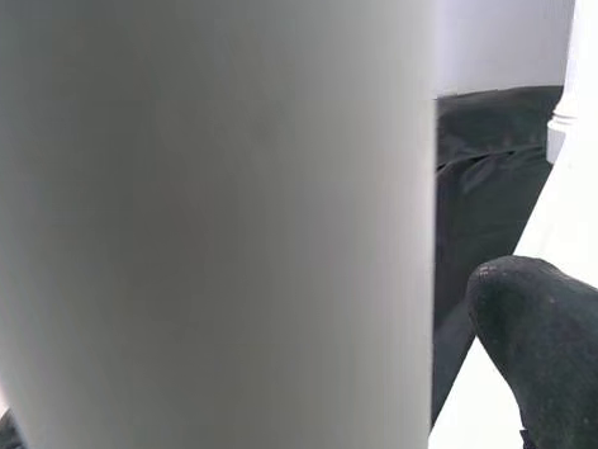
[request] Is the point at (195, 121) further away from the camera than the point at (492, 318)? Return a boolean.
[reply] false
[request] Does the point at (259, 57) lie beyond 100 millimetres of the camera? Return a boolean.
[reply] false
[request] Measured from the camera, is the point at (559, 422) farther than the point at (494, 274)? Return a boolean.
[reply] false
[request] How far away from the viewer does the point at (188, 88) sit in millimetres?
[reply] 48
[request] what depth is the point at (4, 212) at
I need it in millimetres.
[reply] 50
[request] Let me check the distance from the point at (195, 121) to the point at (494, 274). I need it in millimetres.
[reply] 65
